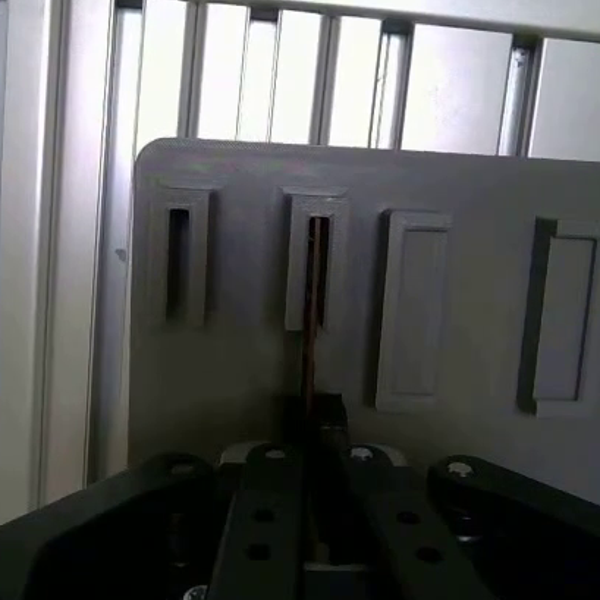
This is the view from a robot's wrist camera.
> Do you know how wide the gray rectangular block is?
Around 1.8 centimeters.
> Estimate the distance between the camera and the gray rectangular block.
Around 16.5 centimeters.
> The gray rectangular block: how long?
Around 5.7 centimeters.
